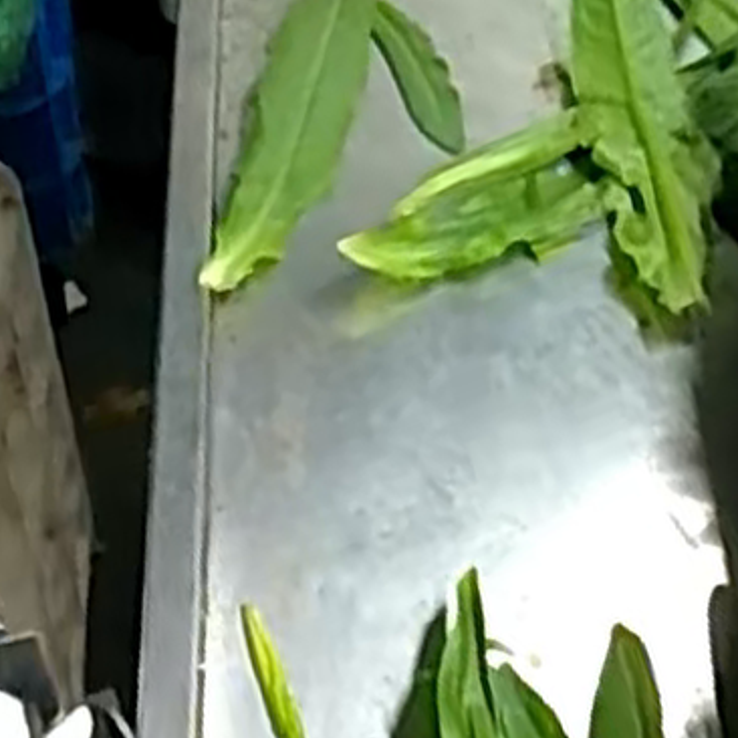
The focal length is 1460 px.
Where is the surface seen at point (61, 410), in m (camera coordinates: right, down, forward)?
(-0.254, 0.034, 1.196)

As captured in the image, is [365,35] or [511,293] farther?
[365,35]

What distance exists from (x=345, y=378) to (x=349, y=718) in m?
0.140

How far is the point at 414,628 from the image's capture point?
0.534m

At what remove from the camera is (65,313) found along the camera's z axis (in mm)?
1518

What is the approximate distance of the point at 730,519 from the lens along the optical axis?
567 mm

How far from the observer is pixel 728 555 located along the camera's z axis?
56.0 cm

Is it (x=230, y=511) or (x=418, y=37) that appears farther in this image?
(x=418, y=37)

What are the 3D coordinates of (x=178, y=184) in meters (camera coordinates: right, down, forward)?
(-0.080, -0.077, 0.606)

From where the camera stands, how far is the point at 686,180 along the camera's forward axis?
2.036 feet

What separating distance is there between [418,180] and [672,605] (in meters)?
0.213

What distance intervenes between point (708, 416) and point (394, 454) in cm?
12.8

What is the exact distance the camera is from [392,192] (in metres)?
0.638

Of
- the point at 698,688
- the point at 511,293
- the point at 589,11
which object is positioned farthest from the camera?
the point at 589,11

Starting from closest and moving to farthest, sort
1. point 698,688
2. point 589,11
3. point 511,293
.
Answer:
point 698,688 < point 511,293 < point 589,11

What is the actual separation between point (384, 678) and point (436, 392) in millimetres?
122

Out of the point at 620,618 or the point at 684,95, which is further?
the point at 684,95

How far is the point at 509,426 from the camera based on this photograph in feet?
1.912

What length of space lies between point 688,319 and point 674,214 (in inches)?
1.76

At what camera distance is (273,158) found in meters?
0.629

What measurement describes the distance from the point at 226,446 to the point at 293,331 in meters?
0.065

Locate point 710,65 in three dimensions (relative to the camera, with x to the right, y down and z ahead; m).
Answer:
(0.159, -0.141, 0.678)

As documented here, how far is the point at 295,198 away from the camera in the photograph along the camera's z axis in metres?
0.623
